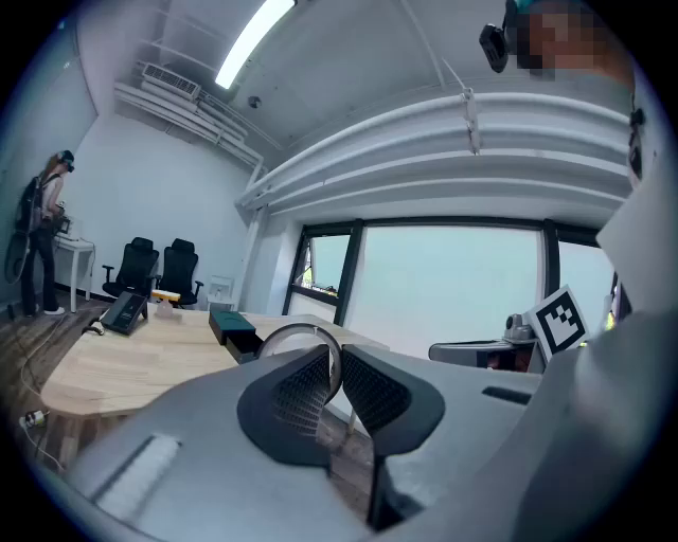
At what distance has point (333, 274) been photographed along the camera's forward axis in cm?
216.9

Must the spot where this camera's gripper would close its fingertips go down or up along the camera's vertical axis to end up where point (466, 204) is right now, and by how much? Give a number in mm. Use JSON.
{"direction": "up", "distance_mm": 513}

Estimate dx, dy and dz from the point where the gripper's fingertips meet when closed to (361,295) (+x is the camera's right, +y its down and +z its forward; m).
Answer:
(0.232, 0.225, 1.498)

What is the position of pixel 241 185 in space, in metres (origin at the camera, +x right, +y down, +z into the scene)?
(-1.747, -1.496, 2.429)

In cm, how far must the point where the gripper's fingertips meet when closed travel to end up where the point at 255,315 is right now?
110.6

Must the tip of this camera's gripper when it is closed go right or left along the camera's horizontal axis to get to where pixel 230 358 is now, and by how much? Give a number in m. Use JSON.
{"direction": "left", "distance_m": 0.397}

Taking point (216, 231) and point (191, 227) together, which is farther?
point (216, 231)

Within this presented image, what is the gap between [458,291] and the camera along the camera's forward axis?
3.529 ft

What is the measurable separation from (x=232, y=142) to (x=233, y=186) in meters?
0.766

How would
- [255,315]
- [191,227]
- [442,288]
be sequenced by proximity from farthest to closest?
1. [191,227]
2. [442,288]
3. [255,315]

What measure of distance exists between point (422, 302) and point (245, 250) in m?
2.500

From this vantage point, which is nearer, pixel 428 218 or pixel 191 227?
pixel 428 218

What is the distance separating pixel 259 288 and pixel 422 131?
253.9 centimetres

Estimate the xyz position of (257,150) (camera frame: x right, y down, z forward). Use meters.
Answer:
(-1.431, -2.109, 2.294)

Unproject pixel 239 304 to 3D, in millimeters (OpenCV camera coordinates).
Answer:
(-1733, 630, 2531)

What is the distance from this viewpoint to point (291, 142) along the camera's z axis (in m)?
2.337

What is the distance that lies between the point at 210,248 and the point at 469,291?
334.6 cm

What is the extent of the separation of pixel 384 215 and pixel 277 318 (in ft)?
4.321

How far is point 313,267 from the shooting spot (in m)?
2.422

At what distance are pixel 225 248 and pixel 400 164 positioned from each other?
2.791 m

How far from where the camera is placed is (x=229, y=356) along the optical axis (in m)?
0.478

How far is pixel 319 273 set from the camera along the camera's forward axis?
236.9 centimetres

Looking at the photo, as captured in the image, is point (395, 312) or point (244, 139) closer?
point (395, 312)

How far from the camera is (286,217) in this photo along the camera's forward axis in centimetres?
215.8

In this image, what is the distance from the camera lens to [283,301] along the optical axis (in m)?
2.175

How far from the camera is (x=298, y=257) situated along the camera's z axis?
224.3cm

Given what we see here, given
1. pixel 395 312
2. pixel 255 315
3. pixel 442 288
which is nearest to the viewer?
pixel 255 315
